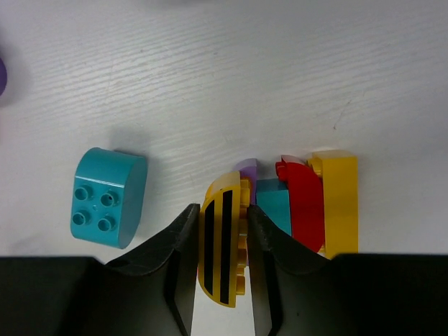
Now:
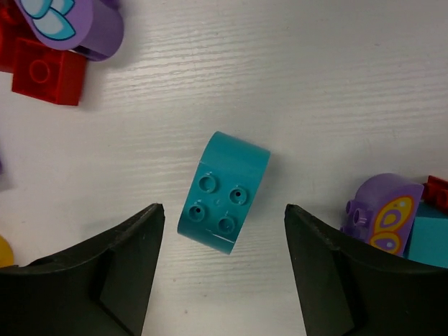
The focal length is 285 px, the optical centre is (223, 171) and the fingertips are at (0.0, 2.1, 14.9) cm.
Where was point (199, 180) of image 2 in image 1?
[75, 192]
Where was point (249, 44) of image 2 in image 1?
[113, 69]
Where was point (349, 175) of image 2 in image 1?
[218, 164]
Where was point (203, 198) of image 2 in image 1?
[82, 206]
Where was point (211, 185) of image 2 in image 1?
[86, 194]
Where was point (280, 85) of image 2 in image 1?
[146, 99]
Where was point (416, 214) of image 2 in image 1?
[257, 191]
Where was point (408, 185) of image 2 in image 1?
[245, 167]
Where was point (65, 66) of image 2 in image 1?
out of view
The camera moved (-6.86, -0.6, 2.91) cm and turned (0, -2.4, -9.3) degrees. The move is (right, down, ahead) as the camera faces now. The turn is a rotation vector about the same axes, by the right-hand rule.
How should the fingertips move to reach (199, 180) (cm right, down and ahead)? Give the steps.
In image 1: (75, 192)
Lens distortion: small
With the camera's turn undone = (75, 192) rotated by (0, 2.4, 9.3) degrees = (88, 169)
Disparity in x = 88 - 199 = -111 px
Pixels from centre = 88 - 223 = -135 px
Depth = (focal length × move right - pixels from centre × move ahead) / disparity = (285 × (-6.86) - (-135) × 2.91) / (-111) = (-1955.1 - (-392.85)) / (-111) = -1562.25 / (-111) = 14.1 cm
Right of the camera = (x - centre x) × depth / focal length = (199 - 223) × 14.1 / 285 = -1.2 cm
Down from the camera = (y - centre y) × depth / focal length = (180 - 171) × 14.1 / 285 = 0.4 cm
Offset = (right, down, depth) - fingertips = (-1.2, 0.4, 14.1) - (0.0, 2.1, 14.9) = (-1.2, -1.7, -0.8) cm
Would closing now pinch that exact spot? maybe
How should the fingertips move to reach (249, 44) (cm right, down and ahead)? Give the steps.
In image 1: (113, 69)
Lens distortion: small
With the camera's turn undone = (113, 69) rotated by (0, 2.4, 9.3) degrees = (144, 55)
Disparity in x = 144 - 249 = -105 px
Pixels from centre = 144 - 223 = -79 px
Depth = (focal length × move right - pixels from centre × move ahead) / disparity = (285 × (-6.86) - (-79) × 2.91) / (-105) = (-1955.1 - (-229.89)) / (-105) = -1725.21 / (-105) = 16.4 cm
Right of the camera = (x - centre x) × depth / focal length = (249 - 223) × 16.4 / 285 = 1.5 cm
Down from the camera = (y - centre y) × depth / focal length = (44 - 171) × 16.4 / 285 = -7.3 cm
Offset = (right, down, depth) - fingertips = (1.5, -7.3, 16.4) - (0.0, 2.1, 14.9) = (1.5, -9.4, 1.5) cm
Would closing now pinch that exact spot? no
